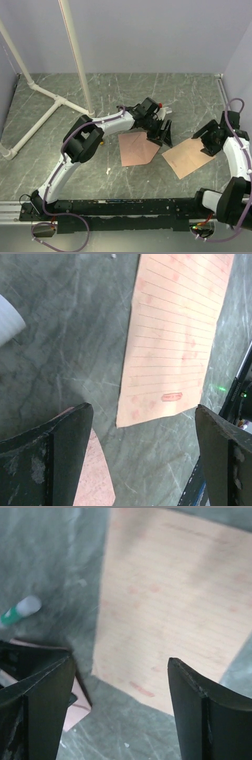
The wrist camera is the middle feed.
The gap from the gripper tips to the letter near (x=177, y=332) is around 9.5 cm.
